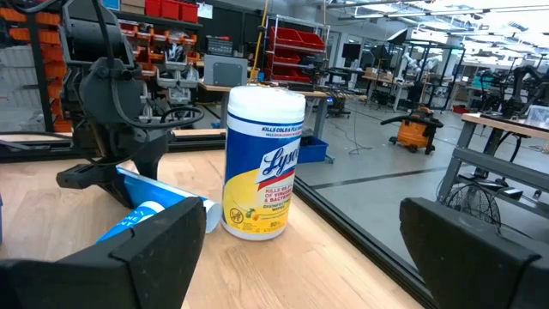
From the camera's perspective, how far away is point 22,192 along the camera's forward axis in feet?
1.453

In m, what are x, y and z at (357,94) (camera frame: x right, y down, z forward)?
(0.882, -0.659, 2.990)

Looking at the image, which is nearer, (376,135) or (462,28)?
(376,135)

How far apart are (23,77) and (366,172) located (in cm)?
307.2

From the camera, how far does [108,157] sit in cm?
38.4

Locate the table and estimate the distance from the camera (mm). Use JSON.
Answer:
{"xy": [283, 266], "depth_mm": 364}

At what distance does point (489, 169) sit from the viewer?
212.5 cm

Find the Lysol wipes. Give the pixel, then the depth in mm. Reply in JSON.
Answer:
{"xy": [263, 161], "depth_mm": 358}

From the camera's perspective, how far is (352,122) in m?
4.898

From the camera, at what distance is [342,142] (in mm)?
3761

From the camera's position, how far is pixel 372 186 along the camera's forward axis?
101.12 inches

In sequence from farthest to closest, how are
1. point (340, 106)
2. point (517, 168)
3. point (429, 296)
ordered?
point (340, 106) > point (517, 168) > point (429, 296)

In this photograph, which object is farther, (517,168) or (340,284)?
(517,168)

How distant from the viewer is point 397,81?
17.122 ft

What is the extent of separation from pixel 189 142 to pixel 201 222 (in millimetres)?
641

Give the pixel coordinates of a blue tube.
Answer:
(153,210)

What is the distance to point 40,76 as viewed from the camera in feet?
6.645

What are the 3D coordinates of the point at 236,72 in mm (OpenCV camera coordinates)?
(-329, -688, 2285)

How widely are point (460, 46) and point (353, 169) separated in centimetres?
405.0

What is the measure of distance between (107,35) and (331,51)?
551.8 centimetres
